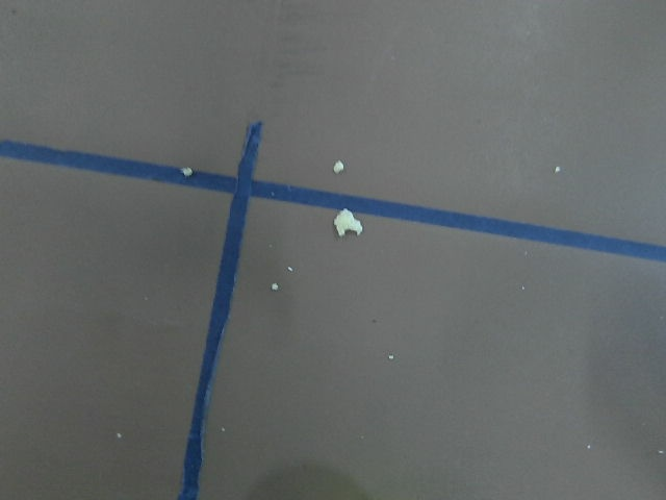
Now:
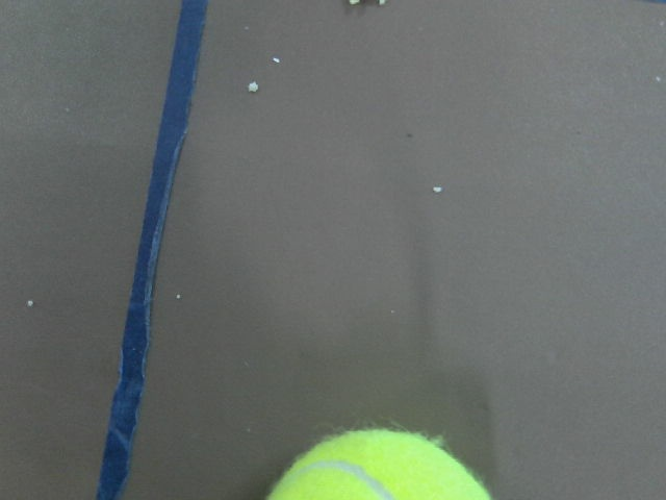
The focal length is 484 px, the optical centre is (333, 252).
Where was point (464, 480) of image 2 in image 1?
out of view
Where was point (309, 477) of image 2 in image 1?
out of view
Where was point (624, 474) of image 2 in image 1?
out of view
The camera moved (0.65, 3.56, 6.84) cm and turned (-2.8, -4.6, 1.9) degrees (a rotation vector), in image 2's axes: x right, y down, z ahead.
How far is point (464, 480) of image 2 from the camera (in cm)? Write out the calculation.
Same point in image 1: out of view, so can't triangulate
Depth ≈ 14.5 cm
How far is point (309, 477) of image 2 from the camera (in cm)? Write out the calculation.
Same point in image 1: out of view, so can't triangulate
Depth ≈ 13.7 cm
